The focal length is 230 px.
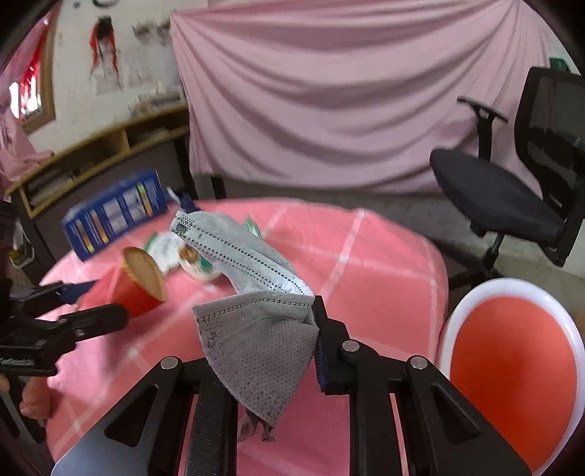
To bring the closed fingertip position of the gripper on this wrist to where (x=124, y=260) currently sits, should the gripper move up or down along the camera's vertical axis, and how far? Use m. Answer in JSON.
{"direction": "up", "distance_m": 0.025}

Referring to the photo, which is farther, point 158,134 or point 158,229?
point 158,134

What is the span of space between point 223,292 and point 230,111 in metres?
1.04

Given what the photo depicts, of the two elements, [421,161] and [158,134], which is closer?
[421,161]

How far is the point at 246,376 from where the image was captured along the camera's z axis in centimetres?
6.4

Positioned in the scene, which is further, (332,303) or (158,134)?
(158,134)

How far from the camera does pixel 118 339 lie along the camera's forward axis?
0.14m

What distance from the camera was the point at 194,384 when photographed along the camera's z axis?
62 millimetres

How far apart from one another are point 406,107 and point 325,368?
94.5 cm

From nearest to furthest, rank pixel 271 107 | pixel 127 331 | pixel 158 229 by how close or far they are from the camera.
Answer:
pixel 127 331 → pixel 158 229 → pixel 271 107

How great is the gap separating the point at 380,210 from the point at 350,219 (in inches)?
33.48

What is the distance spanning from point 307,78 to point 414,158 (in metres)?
0.55

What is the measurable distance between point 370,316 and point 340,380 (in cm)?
11.2

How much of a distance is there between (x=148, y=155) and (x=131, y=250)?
1.31 metres

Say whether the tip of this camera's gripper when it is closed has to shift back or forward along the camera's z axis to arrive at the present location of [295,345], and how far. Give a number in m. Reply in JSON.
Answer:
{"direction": "back", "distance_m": 0.045}

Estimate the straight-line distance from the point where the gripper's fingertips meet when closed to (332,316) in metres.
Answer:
0.06

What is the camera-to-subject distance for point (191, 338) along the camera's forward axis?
0.15m

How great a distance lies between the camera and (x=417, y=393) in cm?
5.0

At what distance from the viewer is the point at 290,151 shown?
97.0 cm

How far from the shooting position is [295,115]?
862 mm

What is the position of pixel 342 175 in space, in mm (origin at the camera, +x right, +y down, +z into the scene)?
(229, -303, 940)

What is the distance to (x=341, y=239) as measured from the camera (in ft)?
0.85

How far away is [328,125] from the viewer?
84.3 cm

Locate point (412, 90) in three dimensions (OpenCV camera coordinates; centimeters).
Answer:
(47.1, -59.5, 62.1)

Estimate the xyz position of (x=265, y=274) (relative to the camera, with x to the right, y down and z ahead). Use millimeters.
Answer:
(-12, 14, 110)

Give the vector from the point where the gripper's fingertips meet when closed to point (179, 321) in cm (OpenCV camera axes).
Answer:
(-9.5, 2.8, 3.7)

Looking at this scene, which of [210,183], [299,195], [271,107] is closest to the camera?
[271,107]
